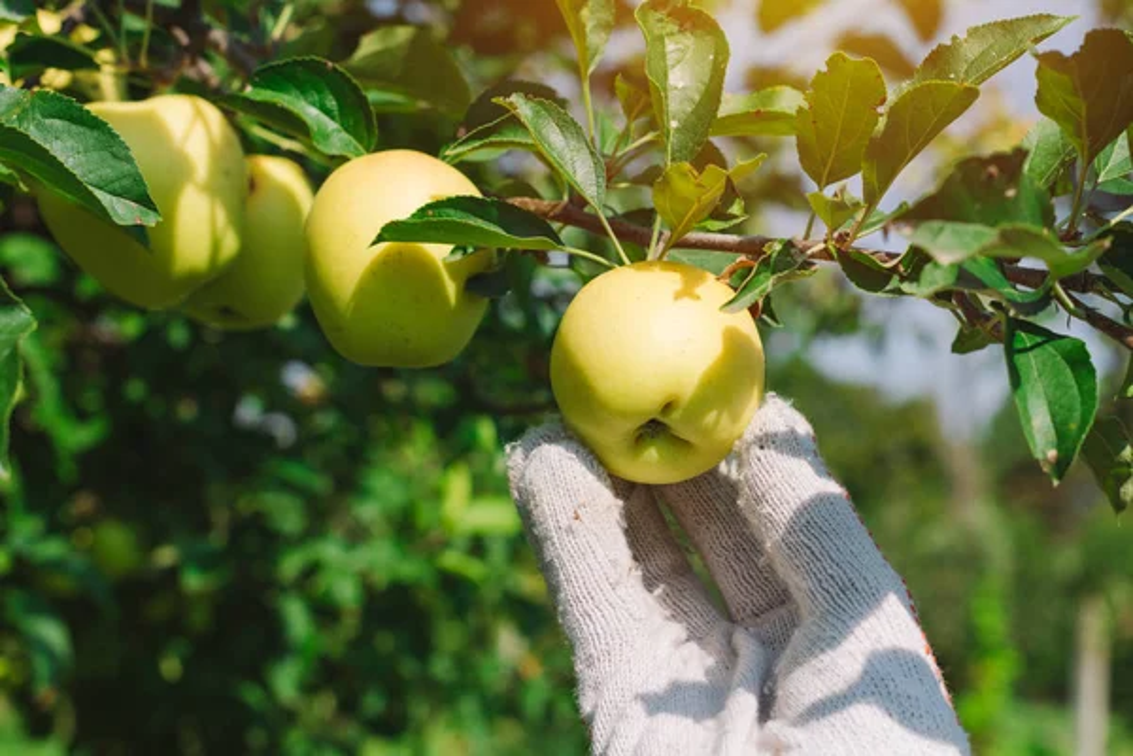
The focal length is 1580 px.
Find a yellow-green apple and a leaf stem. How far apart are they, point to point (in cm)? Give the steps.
Yellow-green apple: at (656, 371), depth ≈ 55.7 cm
Leaf stem: at (1077, 203), depth ≈ 52.8 cm
Offset in the image plane ≈ 15.0 cm
Depth offset = 55.7 - 52.8 = 2.9 cm
Straight-line distance = √(offset in the image plane² + depth offset²) = √(15.0² + 2.9²) = 15.3 cm
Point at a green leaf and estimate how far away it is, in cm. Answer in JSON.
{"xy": [1003, 244], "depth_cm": 46.2}
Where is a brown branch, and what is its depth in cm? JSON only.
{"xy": [758, 242], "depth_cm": 57.1}
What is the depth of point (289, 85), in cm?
60.5
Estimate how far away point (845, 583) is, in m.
0.604
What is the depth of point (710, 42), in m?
0.559
